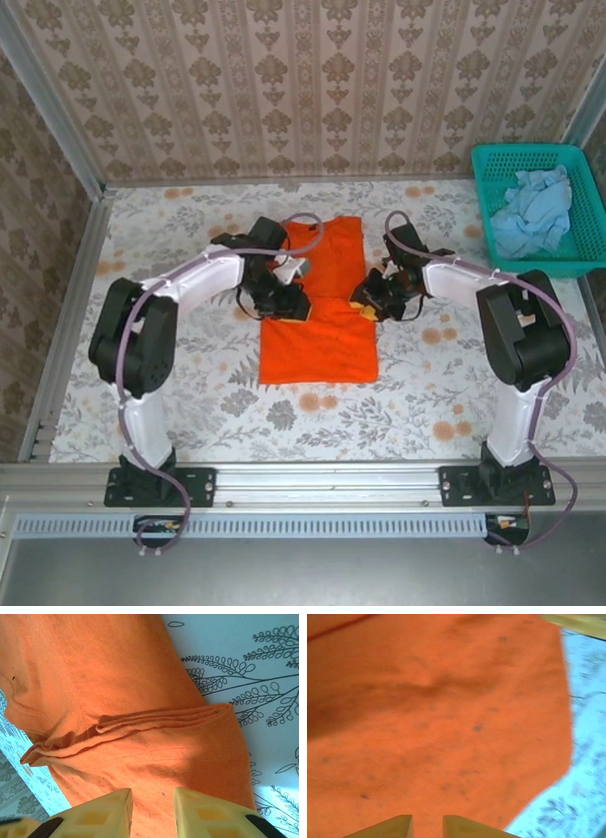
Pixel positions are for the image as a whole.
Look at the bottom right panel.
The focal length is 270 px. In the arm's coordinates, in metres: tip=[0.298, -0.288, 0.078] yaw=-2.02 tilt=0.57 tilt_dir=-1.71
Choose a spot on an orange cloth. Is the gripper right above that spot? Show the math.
Orange cloth: pixel (373, 699)
Where the gripper would land: (375, 772)
Gap right in the picture ≈ 0.001 m
Gap up in the picture ≈ 0.037 m
Picture right, in the arm's axes = (cos(yaw), sin(yaw)) = (cos(-2.02), sin(-2.02)) = (-0.434, -0.901)
Picture up, in the arm's axes = (-sin(yaw), cos(yaw)) = (0.901, -0.434)
Move = gap right · picture right + gap up · picture up = 0.001 · (-0.434, -0.901) + 0.037 · (0.901, -0.434) = (0.033, -0.017) m
New position = tip + move = (0.298, -0.288) + (0.033, -0.017) = (0.331, -0.305) m
Length of the move = √(0.033² + (-0.017)²) = 0.037 m
Lined up (within 0.02 m)? 0.037 ≥ 0.02, so no
